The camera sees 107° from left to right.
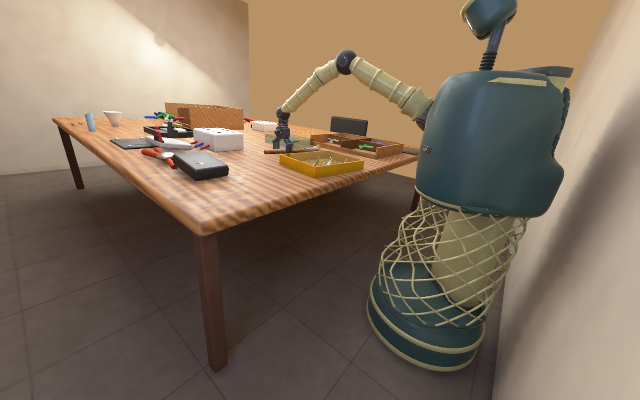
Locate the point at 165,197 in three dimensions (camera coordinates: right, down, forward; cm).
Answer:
(-54.2, -0.9, 83.8)

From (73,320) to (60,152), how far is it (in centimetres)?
303.5

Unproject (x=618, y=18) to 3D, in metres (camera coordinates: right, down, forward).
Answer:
(1.710, -1.040, 1.369)

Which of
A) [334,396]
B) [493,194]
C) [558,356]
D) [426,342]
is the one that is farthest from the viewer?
[426,342]

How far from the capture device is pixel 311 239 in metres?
2.029

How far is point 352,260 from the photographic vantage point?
1.804 metres

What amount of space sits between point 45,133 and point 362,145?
376.6 cm

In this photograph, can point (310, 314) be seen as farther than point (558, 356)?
Yes

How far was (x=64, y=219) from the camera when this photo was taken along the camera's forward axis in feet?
6.480

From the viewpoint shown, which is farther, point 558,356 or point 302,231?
point 302,231

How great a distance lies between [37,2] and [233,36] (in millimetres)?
2360

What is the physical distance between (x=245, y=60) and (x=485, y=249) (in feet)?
16.316

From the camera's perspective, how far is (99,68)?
3060mm

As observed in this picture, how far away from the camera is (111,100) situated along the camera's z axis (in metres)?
3.237

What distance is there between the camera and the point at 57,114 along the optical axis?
114.24 inches

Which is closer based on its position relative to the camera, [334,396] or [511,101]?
[511,101]

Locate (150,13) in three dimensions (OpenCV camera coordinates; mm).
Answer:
(-2324, -2557, 3278)

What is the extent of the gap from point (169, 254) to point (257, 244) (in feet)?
1.973

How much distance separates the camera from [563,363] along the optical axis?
0.563 metres

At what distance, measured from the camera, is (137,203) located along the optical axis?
2.363 m

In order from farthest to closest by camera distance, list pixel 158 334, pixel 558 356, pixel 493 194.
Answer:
pixel 158 334 → pixel 493 194 → pixel 558 356

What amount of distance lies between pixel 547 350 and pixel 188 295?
5.078ft

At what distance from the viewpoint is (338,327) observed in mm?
1248
